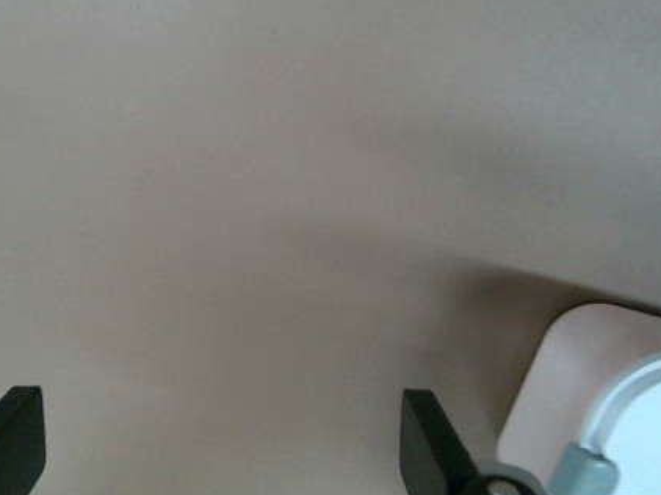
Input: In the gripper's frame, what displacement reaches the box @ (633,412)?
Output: Right by 0.255 m / down by 0.103 m / forward by 0.223 m
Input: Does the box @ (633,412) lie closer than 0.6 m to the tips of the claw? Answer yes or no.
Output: Yes
